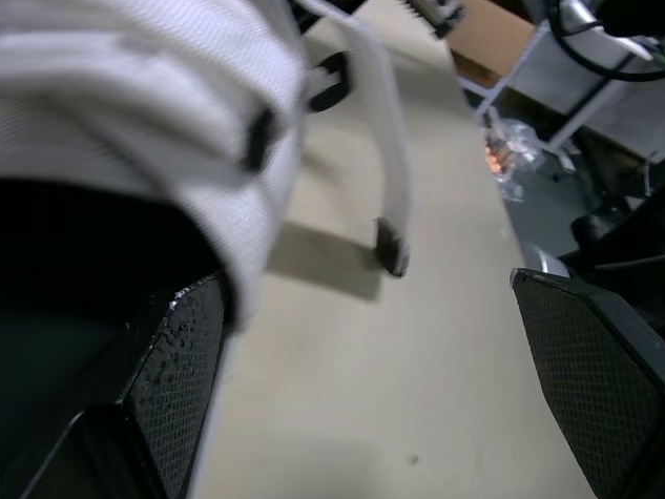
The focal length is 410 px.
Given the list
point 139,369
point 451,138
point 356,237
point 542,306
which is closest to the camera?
point 139,369

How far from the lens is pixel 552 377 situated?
83 millimetres

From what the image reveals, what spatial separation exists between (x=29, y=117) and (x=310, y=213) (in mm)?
103

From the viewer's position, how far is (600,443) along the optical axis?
0.068 metres

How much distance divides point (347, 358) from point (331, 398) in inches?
0.59

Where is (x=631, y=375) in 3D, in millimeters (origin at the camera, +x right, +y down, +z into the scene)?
(45, 19, 61)

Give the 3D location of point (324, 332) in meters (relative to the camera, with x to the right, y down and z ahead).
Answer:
(-0.003, 0.028, 0.139)

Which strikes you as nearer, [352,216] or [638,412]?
[638,412]

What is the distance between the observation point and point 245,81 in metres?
0.087

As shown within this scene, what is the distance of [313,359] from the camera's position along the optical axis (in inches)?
5.17

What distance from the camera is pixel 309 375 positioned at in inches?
5.02

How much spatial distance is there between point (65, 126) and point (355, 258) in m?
0.108

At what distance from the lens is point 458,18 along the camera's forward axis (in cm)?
15.3

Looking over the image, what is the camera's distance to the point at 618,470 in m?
0.064

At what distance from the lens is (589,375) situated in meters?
0.071

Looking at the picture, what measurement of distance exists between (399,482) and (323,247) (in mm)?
83

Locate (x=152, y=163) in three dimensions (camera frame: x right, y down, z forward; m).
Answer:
(-0.036, -0.017, 0.083)

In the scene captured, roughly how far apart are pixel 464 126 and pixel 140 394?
0.857 ft

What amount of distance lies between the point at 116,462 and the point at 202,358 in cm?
2.5

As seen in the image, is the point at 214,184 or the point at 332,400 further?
the point at 332,400

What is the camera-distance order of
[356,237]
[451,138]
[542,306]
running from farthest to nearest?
1. [451,138]
2. [356,237]
3. [542,306]

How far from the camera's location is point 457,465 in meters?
0.129

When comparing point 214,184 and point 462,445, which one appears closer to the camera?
point 214,184
